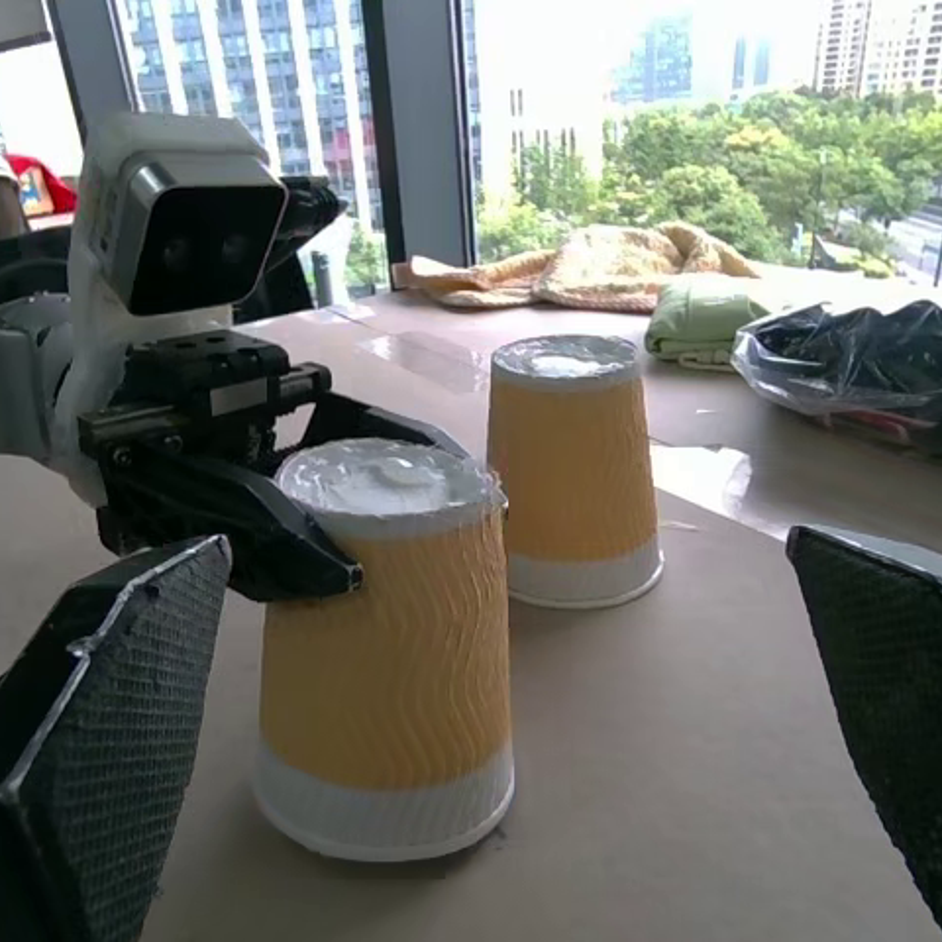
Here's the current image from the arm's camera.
### What's your best estimate of how long the cup located at x=387, y=764 is? (in centimetres) Answer in JSON.
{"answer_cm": 10.4}

### Can I get the width of the cup located at x=387, y=764? (in centimetres) Answer in JSON.
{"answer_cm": 6.0}

### In this picture, how far from the camera is the cup located at x=387, y=764? (in centimetres) Answer in JSON.
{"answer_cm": 18.5}

